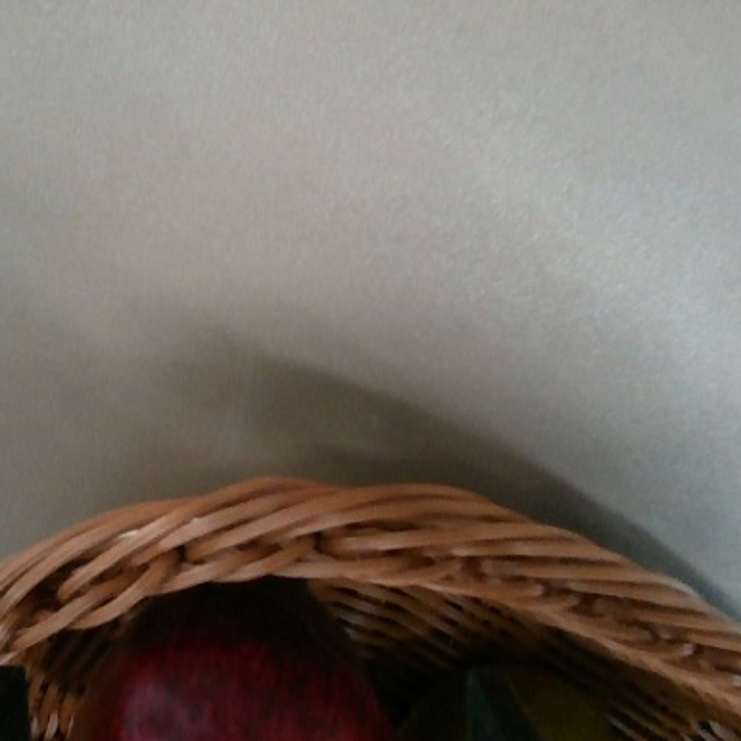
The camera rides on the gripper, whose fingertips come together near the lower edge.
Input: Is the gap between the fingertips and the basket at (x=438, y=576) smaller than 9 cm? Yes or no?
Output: yes
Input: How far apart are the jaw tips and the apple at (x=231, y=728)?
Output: 3.2 cm
